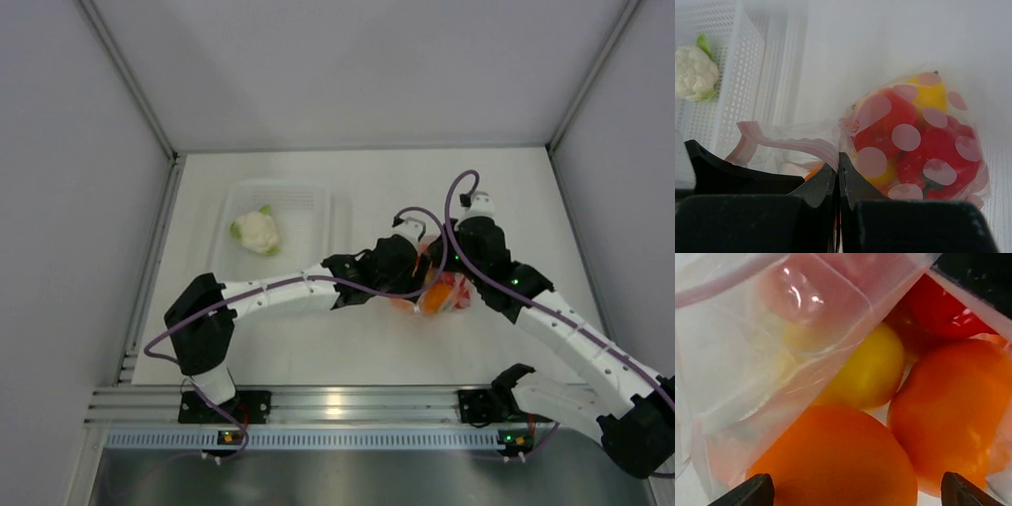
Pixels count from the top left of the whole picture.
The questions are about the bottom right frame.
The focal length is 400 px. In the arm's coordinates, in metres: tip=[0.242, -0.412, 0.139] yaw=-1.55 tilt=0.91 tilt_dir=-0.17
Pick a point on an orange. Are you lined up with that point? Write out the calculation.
Orange: at (837, 494)
Spot straight below the gripper: (849, 481)
Offset right in the picture ≈ -0.005 m
Offset up in the picture ≈ -0.005 m
Picture right, in the arm's axes = (cos(yaw), sin(yaw)) = (cos(-1.55), sin(-1.55)) = (0.021, -1.000)
Picture up, in the arm's axes = (-sin(yaw), cos(yaw)) = (1.000, 0.021)
Move = offset right × picture right + offset up × picture up = -0.005 × (0.021, -1.000) + (-0.005) × (1.000, 0.021) = (-0.005, 0.005) m
Target = tip + move = (0.242, -0.412) + (-0.005, 0.005) = (0.237, -0.407) m
Distance to move = √((-0.005)² + 0.005²) = 0.007 m
Lined up (within 0.02 m)? 0.007 < 0.02, so yes
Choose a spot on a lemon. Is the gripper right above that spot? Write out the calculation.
Lemon: at (868, 370)
Spot straight below the gripper: (849, 481)
Offset right in the picture ≈ 0.015 m
Offset up in the picture ≈ 0.049 m
Picture right, in the arm's axes = (cos(yaw), sin(yaw)) = (cos(-1.55), sin(-1.55)) = (0.021, -1.000)
Picture up, in the arm's axes = (-sin(yaw), cos(yaw)) = (1.000, 0.021)
Move = offset right × picture right + offset up × picture up = 0.015 × (0.021, -1.000) + 0.049 × (1.000, 0.021) = (0.049, -0.014) m
Target = tip + move = (0.242, -0.412) + (0.049, -0.014) = (0.291, -0.426) m
Distance to move = √(0.049² + (-0.014)²) = 0.051 m
Lined up (within 0.02 m)? 0.051 ≥ 0.02, so no
